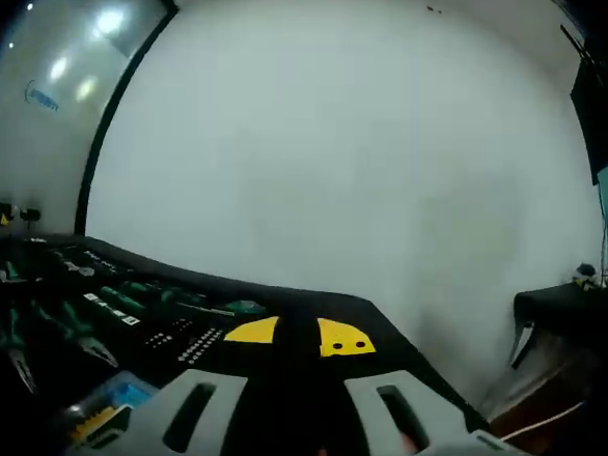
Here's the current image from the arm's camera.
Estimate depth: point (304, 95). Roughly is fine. 61 cm, roughly.
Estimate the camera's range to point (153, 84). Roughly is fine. It's about 66 cm away.
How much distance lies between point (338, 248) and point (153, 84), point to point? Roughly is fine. Around 106 cm, point to point.
